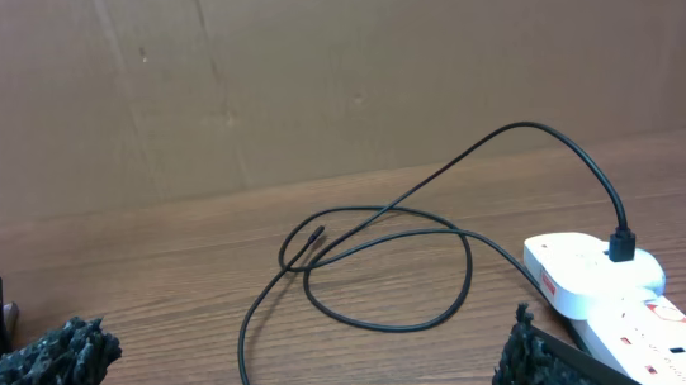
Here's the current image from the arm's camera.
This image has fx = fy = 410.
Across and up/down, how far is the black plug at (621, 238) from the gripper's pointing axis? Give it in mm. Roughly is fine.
right by 214 mm; down by 74 mm
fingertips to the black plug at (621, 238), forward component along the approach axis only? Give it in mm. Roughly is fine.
approximately 171 mm
